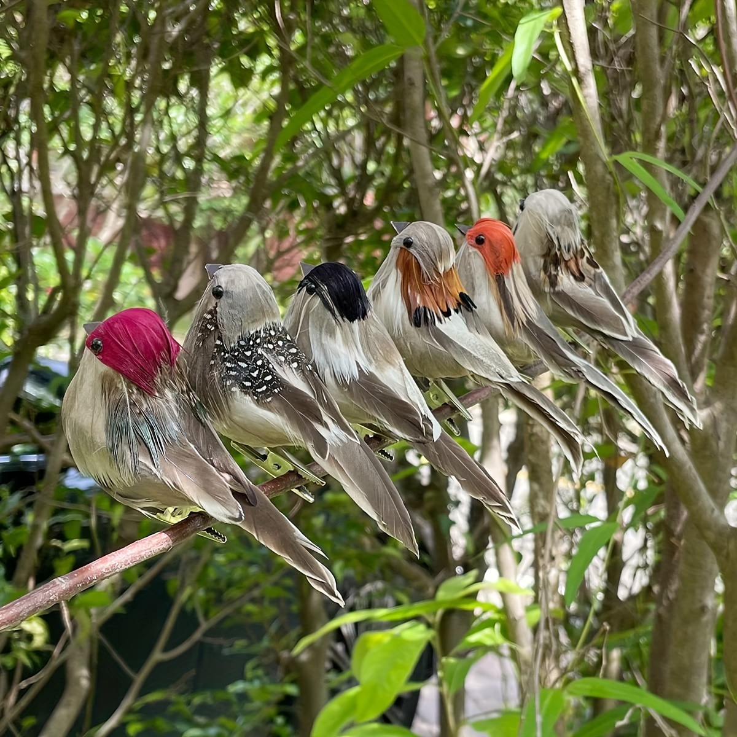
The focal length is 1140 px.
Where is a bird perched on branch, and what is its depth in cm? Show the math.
Pixel: (165, 440)
Opposite edges: (83, 354), (338, 601)
Size in pixels = √((338 − 83)² + (601 − 354)²) = 355 px
Actual size ≈ 12.5 cm
Depth = focal length × actual size / size in pixels = 1140 × 12.5 / 355 = 40.1 cm
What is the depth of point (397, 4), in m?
0.541
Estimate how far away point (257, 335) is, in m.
0.417
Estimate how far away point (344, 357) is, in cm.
43.3
